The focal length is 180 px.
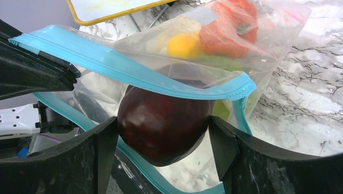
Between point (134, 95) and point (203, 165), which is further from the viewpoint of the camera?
point (203, 165)

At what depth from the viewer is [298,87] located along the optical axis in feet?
0.83

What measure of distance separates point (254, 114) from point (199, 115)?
0.650 ft

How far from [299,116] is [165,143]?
232 millimetres

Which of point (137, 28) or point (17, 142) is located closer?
point (137, 28)

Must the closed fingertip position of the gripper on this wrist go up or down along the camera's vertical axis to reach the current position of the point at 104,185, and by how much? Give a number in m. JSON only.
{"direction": "down", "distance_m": 0.039}

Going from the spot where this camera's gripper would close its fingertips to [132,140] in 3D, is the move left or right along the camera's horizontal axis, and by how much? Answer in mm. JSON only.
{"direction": "left", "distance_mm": 21}

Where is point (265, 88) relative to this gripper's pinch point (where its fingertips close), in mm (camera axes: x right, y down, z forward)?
(152, -33, 125)

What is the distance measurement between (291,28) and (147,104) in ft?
0.85

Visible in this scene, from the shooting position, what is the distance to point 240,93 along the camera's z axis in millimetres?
107

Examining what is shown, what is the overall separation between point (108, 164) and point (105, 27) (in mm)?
494

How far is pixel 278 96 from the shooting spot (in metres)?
0.27

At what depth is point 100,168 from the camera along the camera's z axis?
10.7cm

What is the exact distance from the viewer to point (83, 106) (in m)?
0.52

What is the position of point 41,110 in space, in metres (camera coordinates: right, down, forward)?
(-0.304, 0.028, 0.403)

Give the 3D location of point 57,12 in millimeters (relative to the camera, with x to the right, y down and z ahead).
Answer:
(-373, -281, 563)

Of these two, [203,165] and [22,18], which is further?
[22,18]

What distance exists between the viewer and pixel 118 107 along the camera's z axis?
0.46 metres

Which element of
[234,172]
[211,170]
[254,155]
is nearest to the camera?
[254,155]

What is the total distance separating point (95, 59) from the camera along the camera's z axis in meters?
0.09

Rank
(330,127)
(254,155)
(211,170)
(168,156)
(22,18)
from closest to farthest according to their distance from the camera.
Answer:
(254,155)
(168,156)
(330,127)
(211,170)
(22,18)

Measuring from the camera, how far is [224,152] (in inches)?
4.27

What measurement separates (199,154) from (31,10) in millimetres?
629

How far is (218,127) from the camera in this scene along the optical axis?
0.396 feet

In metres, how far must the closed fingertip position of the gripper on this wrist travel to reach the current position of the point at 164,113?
0.04

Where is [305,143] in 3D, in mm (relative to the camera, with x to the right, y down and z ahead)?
(189, 65, 246)
